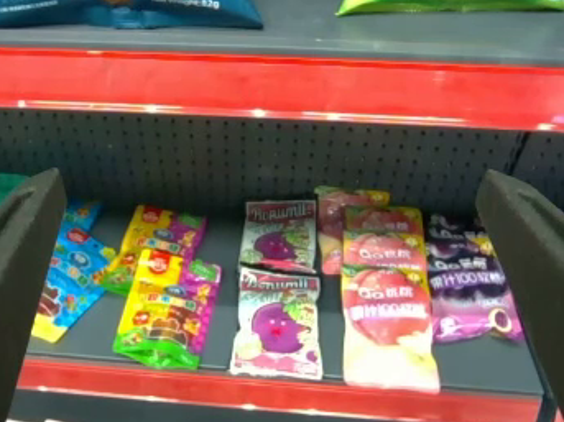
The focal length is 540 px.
depth reading for pixel <471, 307>	73 cm
farthest of pixel <318, 66> and pixel <311, 342>	Pixel <311, 342>
pixel <387, 59> depth estimate	37 cm
